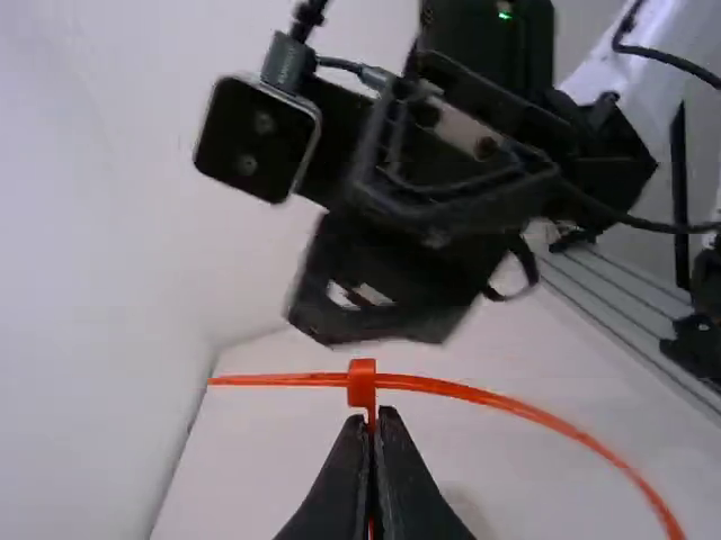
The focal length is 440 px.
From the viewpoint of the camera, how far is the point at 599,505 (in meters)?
0.41

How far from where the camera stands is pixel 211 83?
0.78 m

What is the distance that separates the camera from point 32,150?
60.5cm

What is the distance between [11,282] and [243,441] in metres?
0.36

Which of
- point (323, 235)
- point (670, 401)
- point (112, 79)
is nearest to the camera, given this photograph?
point (323, 235)

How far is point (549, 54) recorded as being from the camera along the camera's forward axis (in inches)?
9.25

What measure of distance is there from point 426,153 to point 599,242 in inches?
32.35

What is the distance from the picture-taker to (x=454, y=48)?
21.2 centimetres

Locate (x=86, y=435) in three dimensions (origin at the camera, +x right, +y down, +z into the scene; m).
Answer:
(-0.342, 0.195, 0.524)

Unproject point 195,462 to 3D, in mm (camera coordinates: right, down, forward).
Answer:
(-260, 281, 648)

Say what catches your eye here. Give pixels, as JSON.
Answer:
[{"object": "red cable tie", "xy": [361, 383]}]

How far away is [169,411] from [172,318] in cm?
19.0

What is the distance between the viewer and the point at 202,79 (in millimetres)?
776

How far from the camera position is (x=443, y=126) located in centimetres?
13.8

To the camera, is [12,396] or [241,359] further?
[241,359]

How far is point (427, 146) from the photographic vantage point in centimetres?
13.9

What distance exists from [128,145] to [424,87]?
826mm

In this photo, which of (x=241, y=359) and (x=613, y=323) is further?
(x=241, y=359)
